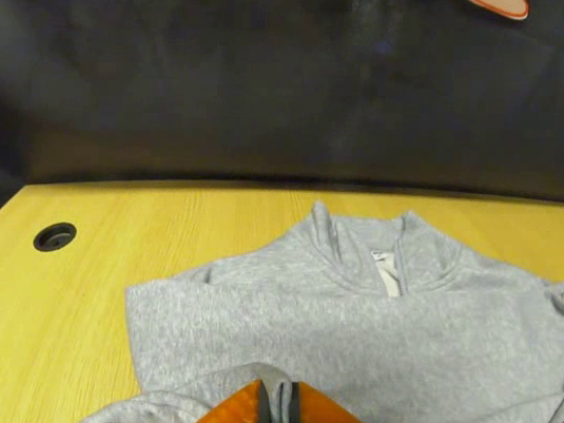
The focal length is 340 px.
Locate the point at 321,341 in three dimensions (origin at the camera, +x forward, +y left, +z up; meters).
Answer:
(0.210, -0.026, -0.098)

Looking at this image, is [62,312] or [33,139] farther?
[33,139]

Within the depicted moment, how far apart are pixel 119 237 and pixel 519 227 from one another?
19.47 inches

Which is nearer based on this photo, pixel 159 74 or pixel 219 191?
pixel 159 74

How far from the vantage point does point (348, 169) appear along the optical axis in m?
0.41

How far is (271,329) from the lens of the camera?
0.21m

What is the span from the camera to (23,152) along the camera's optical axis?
347 millimetres

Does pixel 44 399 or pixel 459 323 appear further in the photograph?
pixel 459 323

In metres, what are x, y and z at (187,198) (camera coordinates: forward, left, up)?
(0.377, 0.109, 0.018)

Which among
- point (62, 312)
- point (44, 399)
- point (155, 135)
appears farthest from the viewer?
point (155, 135)

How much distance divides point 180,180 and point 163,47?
18.7 centimetres

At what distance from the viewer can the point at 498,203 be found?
0.43 m

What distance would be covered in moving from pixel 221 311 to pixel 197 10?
323mm

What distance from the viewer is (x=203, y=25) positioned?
0.29m

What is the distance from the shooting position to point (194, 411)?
130 mm

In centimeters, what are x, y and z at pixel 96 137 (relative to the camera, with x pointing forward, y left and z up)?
(35.5, 22.1, 10.6)

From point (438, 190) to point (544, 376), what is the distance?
0.32 m

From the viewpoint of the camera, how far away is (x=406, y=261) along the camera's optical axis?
295 mm

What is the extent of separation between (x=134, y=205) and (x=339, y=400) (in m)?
0.31

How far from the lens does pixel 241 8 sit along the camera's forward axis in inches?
11.27

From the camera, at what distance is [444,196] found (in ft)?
1.42

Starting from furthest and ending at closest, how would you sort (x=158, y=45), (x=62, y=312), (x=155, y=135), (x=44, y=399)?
1. (x=155, y=135)
2. (x=158, y=45)
3. (x=62, y=312)
4. (x=44, y=399)

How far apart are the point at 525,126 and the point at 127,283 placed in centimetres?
53.6
